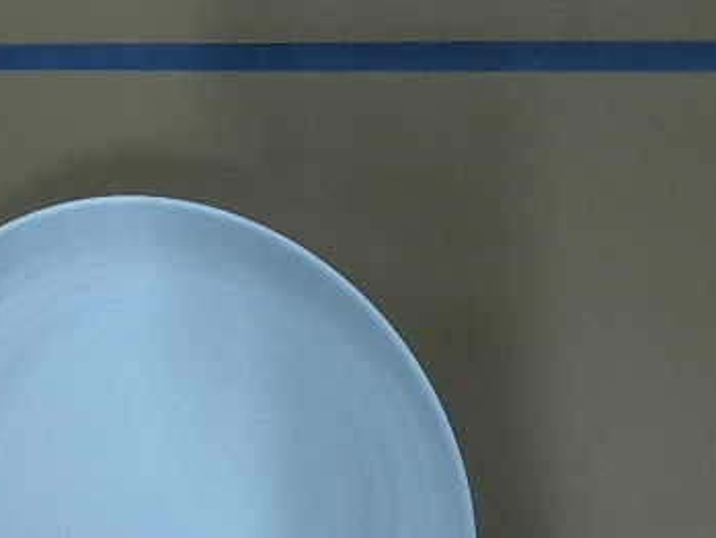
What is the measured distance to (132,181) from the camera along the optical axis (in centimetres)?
34.5

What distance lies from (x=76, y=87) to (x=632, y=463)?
236 millimetres

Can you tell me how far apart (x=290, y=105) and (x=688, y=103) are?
132 mm

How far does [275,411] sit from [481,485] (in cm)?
7.5

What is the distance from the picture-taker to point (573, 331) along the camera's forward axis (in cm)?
32.8

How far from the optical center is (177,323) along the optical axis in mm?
342

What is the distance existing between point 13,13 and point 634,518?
28.5 cm

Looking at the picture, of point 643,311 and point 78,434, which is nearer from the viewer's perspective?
point 643,311

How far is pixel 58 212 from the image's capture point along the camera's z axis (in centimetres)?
32.3

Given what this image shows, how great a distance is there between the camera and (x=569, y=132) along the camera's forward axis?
321mm

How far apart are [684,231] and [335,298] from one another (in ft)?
0.38

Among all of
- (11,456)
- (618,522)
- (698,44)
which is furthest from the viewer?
(11,456)

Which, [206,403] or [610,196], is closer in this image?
[610,196]

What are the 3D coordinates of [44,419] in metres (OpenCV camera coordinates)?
(-0.118, 0.057, 0.353)

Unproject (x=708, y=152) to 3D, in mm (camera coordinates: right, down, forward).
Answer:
(113, -38, 316)

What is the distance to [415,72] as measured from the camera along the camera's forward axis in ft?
1.07

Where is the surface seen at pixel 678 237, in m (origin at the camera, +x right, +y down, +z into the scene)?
(0.104, -0.011, 0.320)

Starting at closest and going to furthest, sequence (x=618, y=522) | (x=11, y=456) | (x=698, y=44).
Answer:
(x=698, y=44)
(x=618, y=522)
(x=11, y=456)

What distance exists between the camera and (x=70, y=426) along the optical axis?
13.87 inches

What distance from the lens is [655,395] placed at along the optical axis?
0.33 m

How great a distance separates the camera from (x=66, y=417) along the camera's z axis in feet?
1.16

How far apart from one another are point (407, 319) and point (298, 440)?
5.8cm
